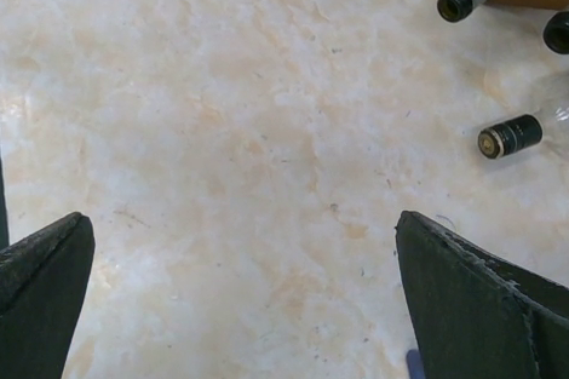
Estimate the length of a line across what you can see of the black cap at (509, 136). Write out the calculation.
True size ≈ 5.5 cm
Opposite edges: (478, 148), (540, 125)
Size in the image = sqrt((540 - 478)^2 + (148 - 125)^2) = 66 px
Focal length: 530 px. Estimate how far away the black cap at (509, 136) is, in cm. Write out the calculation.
Depth = focal length * true size / size in the image = 530 * 5.5 / 66 = 44.2 cm
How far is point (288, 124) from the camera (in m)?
0.473
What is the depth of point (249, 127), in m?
0.467
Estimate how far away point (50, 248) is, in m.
0.115
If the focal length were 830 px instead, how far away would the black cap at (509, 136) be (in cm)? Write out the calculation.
Depth = focal length * true size / size in the image = 830 * 5.5 / 66 = 69.2 cm
